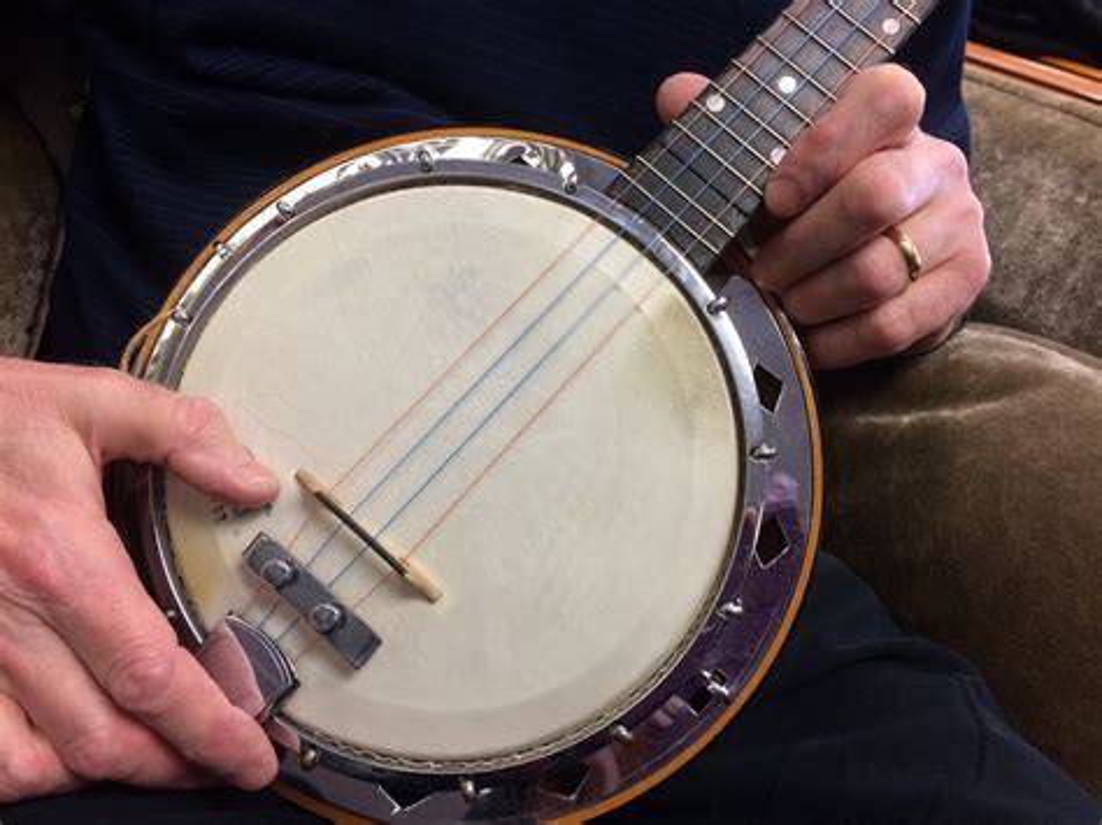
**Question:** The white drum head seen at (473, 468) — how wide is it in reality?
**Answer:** Looks like 18.1 cm.

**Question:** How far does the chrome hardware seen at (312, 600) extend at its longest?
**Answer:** I'd say 5.0 cm.

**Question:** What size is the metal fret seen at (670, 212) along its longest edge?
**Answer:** Maybe 4.1 cm.

